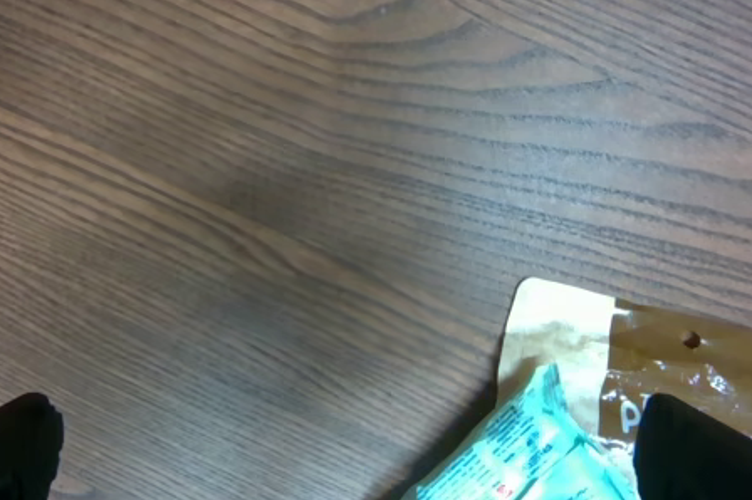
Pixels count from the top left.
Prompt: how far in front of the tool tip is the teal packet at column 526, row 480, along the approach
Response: Around 8.5 centimeters forward.

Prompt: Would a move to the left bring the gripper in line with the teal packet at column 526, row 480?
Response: Nope.

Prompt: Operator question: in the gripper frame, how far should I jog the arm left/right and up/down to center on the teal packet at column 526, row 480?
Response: You'd move 7.8 centimeters right and 11.7 centimeters down.

